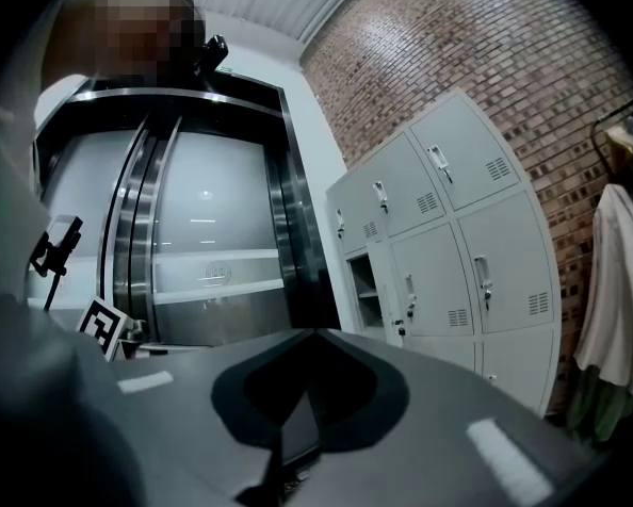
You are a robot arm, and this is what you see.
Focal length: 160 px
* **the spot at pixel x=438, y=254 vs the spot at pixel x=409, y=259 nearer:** spot at pixel x=438, y=254
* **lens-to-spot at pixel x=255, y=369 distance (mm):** 54
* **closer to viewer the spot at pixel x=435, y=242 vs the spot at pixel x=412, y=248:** spot at pixel x=435, y=242
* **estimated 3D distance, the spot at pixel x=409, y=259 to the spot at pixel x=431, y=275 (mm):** 101
